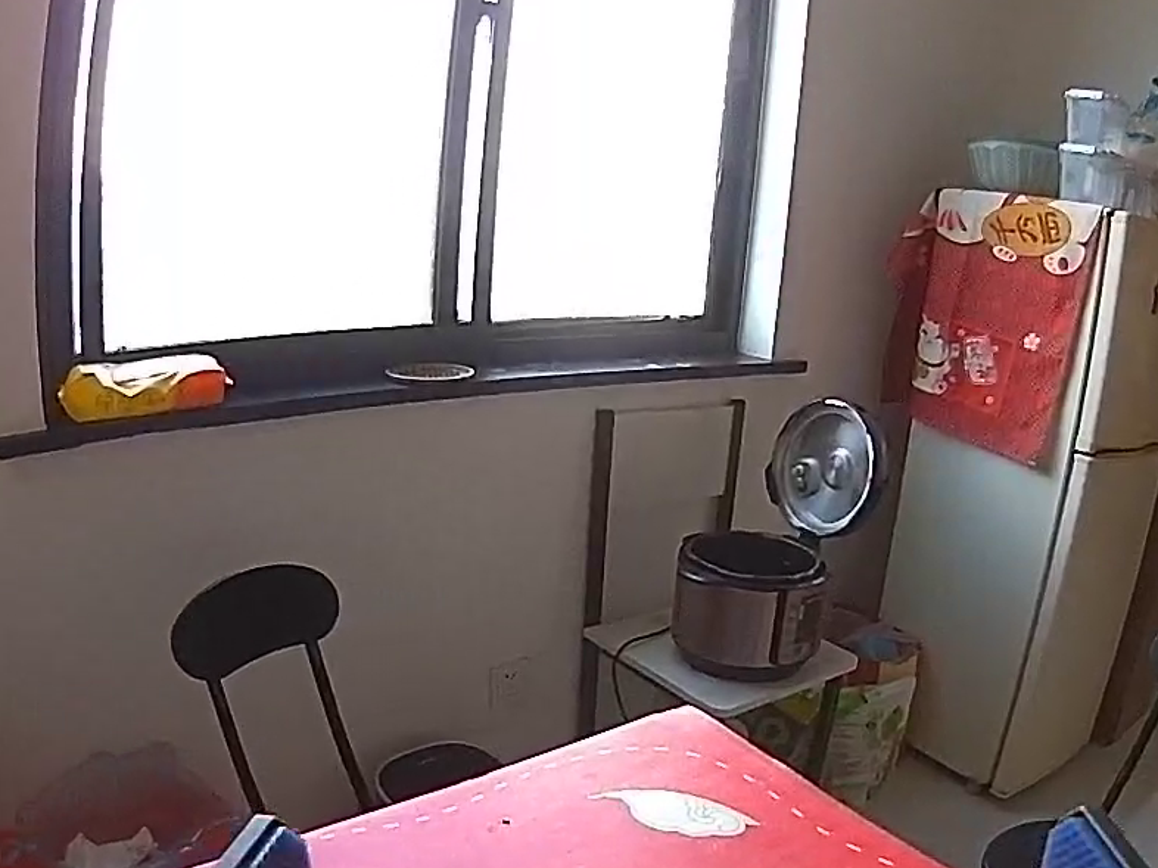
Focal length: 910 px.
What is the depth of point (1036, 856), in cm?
120.0
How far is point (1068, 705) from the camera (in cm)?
208.3
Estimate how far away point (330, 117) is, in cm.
127.3
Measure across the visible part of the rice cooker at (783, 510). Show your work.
True span ≈ 57.8 cm
Edges: (717, 675), (829, 399)
Apparent span = sqrt((829 - 717)^2 + (675 - 399)^2) = 298 px
